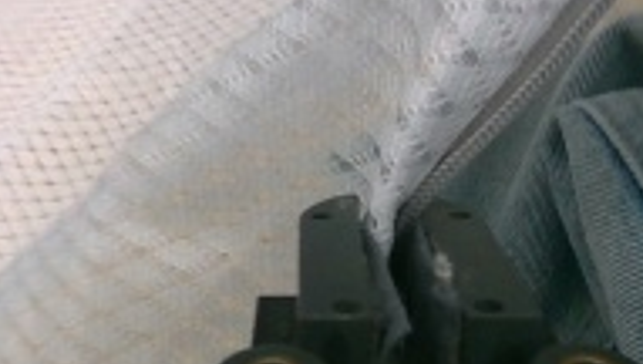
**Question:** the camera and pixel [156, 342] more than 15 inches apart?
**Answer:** no

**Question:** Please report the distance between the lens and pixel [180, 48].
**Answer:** about 277 millimeters

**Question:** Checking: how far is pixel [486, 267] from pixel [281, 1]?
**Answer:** about 228 millimeters

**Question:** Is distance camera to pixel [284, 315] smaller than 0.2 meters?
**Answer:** yes

